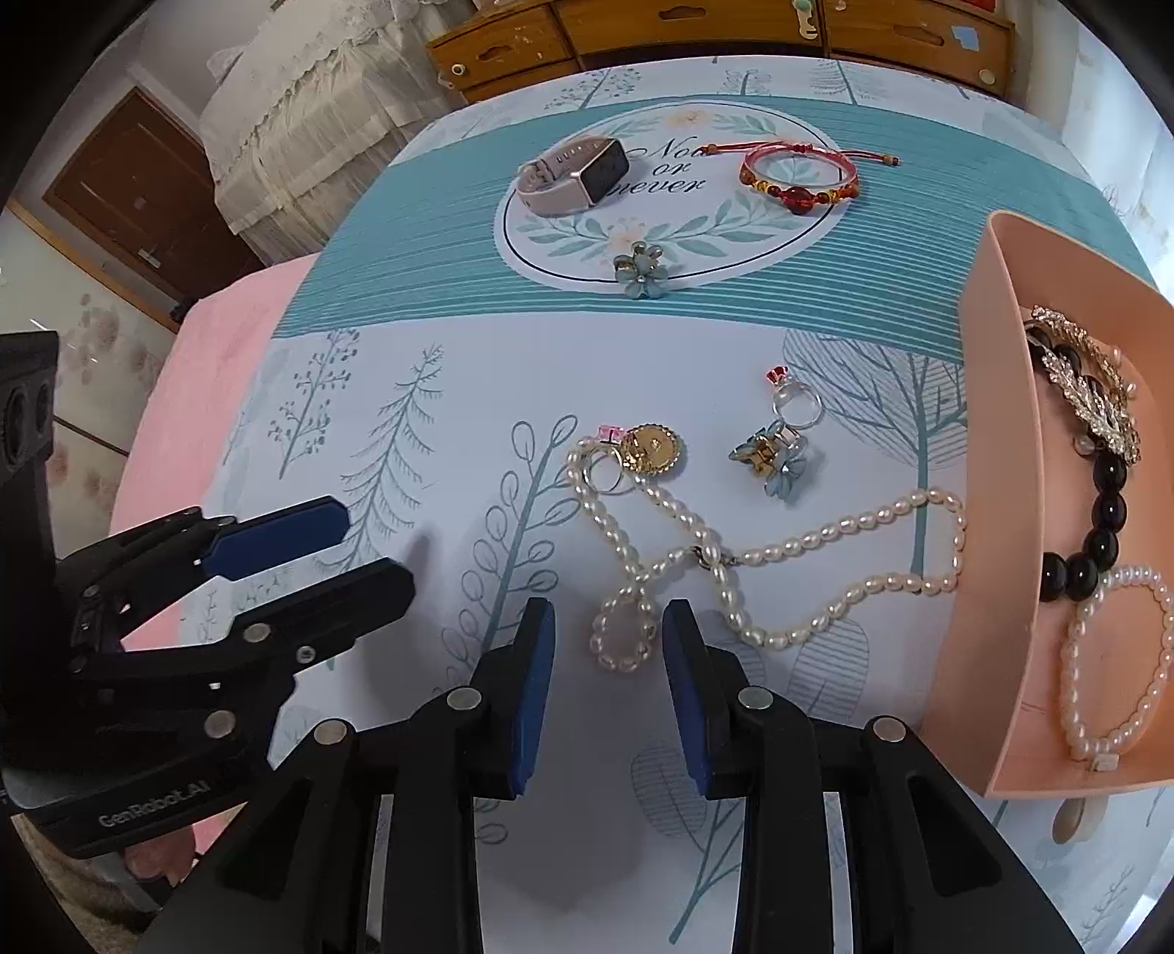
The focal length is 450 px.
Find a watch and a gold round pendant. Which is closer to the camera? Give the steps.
Watch: pixel (572, 177), depth ≈ 18.5 cm
Gold round pendant: pixel (650, 448), depth ≈ 14.8 cm
Comparison: 14.8 < 18.5
Closer to the camera: gold round pendant
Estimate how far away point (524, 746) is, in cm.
7.4
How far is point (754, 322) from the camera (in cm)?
15.3
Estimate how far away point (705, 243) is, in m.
0.172
